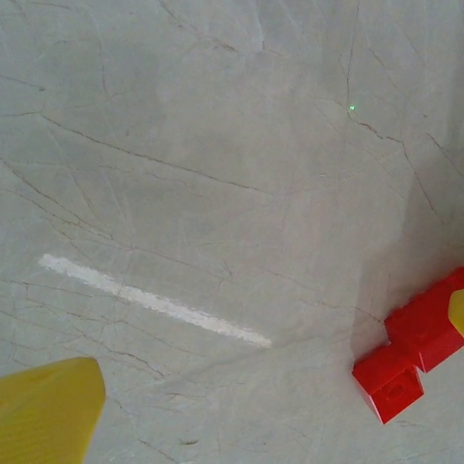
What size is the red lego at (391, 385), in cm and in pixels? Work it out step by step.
Real size ~ 3.8 cm
Endpoints: (369, 353), (406, 407)
Size in pixels = sqrt((406 - 369)**2 + (407 - 353)**2) = 65 px
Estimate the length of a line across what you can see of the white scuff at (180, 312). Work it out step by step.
Real size ~ 11.2 cm
Endpoints: (40, 258), (269, 346)
Size in pixels = sqrt((269 - 40)**2 + (346 - 258)**2) = 245 px
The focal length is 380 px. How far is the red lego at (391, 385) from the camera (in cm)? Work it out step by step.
Distance = focal length * real size / size in pixels = 380 * 3.8 / 65 = 22.2 cm
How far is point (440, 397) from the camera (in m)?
0.28
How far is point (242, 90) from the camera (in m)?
0.15
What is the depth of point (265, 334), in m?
0.19
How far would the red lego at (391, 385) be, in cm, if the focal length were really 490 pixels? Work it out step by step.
Distance = focal length * real size / size in pixels = 490 * 3.8 / 65 = 28.6 cm
